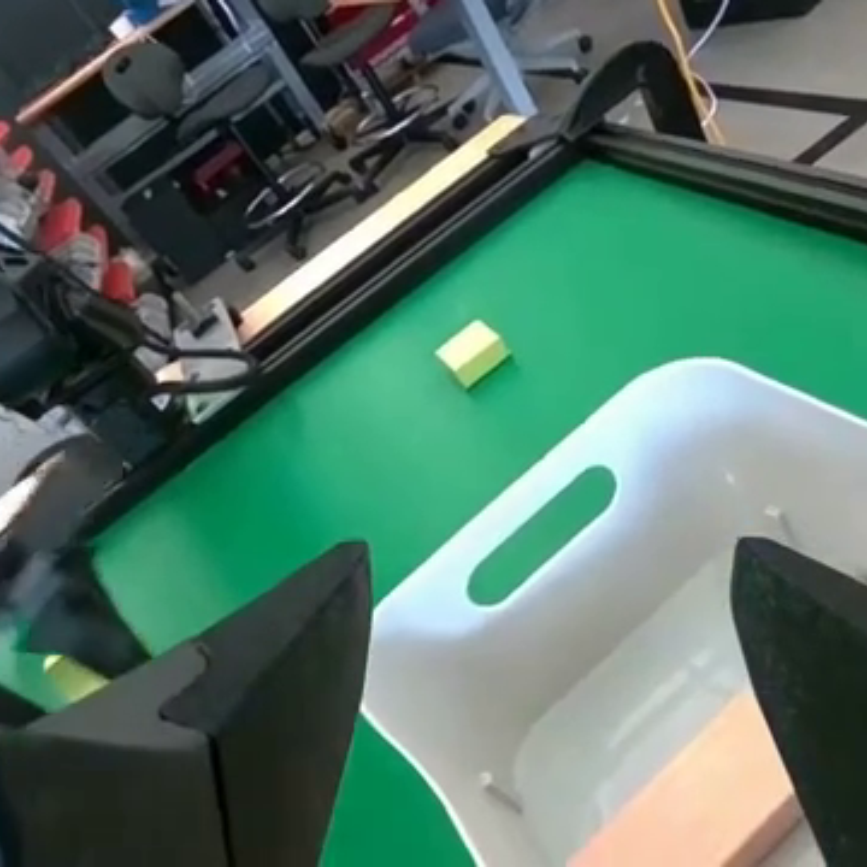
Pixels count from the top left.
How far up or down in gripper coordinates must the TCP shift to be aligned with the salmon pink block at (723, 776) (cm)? down 9.7
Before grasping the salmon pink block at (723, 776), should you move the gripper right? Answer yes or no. Yes
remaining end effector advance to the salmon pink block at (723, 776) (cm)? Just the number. 6.4
